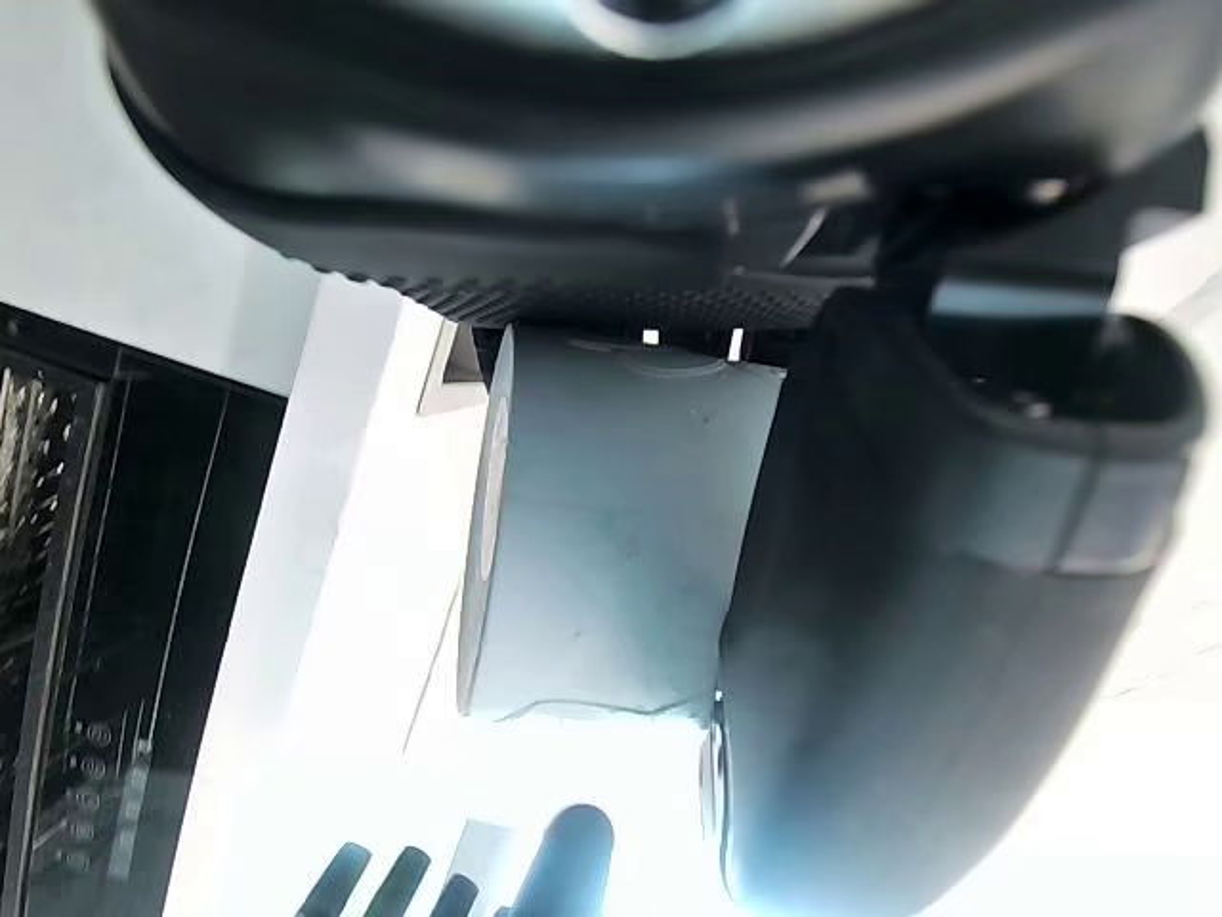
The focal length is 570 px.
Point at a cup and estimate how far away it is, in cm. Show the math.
Location: (613, 545)
Edge pixels: (585, 707), (642, 347)
Apparent span = √((642 - 585)² + (707 - 347)²) = 364 px
Physical span ≈ 6.0 cm
Depth = focal length · physical span / apparent span = 570 · 6.0 / 364 = 9.4 cm
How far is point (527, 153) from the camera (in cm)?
4.3
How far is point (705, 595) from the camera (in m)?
0.09
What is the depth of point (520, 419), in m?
0.09
